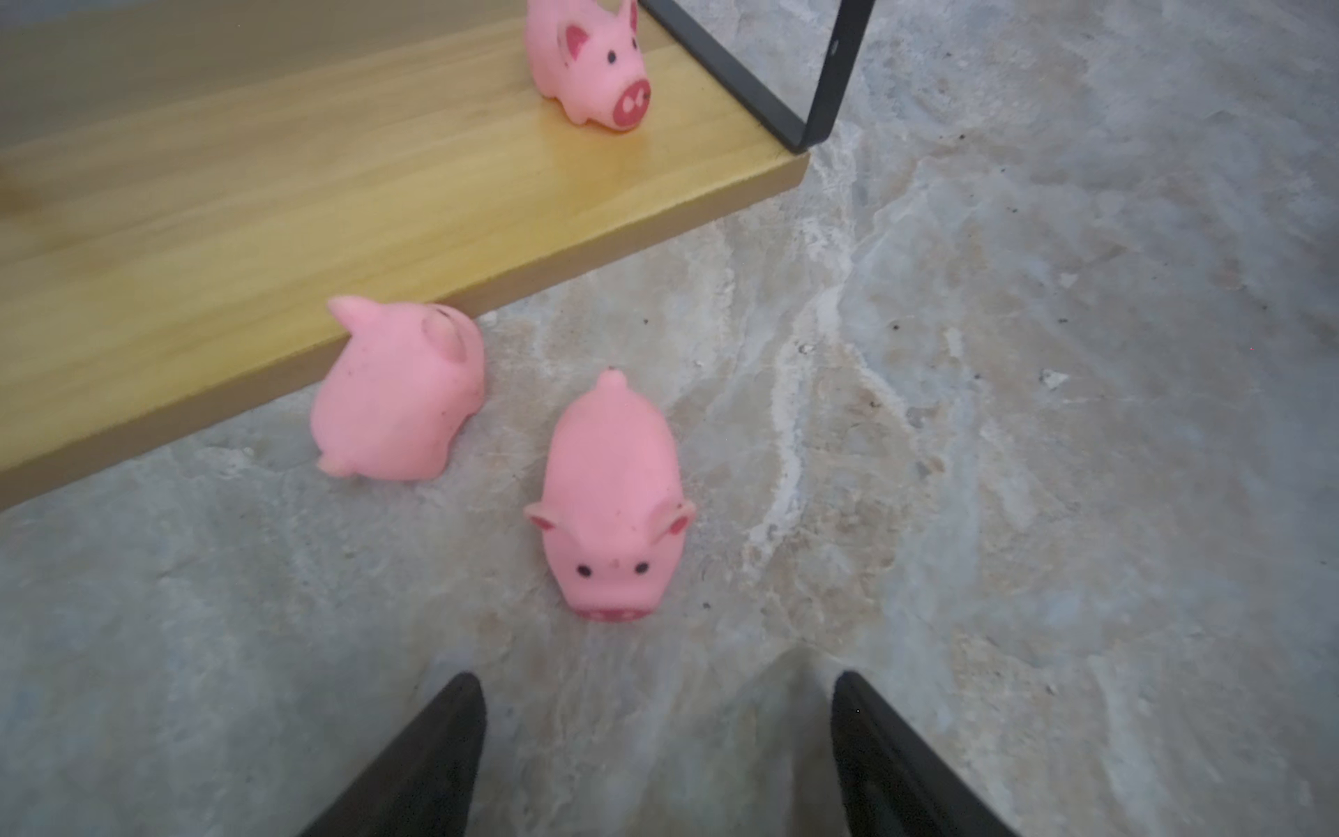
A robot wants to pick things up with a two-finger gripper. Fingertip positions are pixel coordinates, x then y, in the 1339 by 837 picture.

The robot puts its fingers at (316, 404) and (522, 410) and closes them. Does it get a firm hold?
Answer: Yes

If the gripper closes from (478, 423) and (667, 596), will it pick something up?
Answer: No

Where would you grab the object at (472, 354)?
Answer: [[300, 389], [533, 424]]

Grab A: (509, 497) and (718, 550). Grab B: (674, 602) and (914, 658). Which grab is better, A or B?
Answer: A

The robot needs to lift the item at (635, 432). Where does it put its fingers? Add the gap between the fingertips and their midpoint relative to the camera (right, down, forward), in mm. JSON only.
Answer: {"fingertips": [[510, 484], [726, 521]], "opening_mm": 53, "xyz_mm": [-10, 17, 114]}

